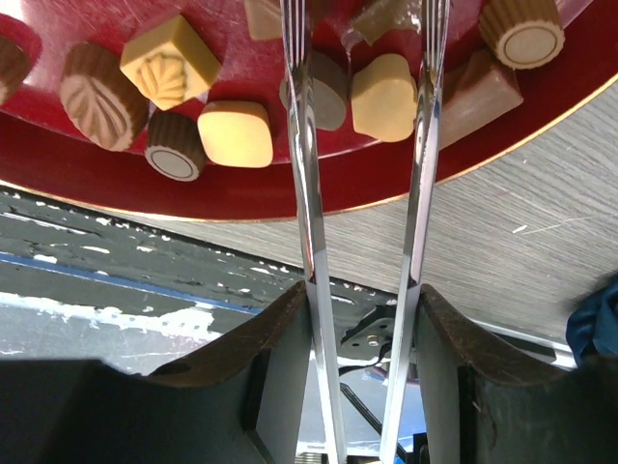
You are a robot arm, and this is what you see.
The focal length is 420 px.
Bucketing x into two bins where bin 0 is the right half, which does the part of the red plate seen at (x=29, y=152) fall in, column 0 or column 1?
column 1
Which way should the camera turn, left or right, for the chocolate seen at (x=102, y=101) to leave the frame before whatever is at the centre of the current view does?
right
